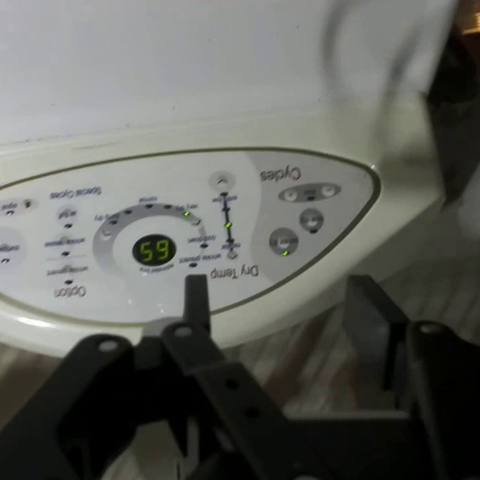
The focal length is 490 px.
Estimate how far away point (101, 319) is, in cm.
38.2
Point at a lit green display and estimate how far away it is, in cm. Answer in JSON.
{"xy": [153, 250], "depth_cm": 38.3}
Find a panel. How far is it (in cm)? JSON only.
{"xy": [136, 300], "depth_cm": 38.1}
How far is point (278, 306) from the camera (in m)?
0.37
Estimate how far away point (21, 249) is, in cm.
38.8
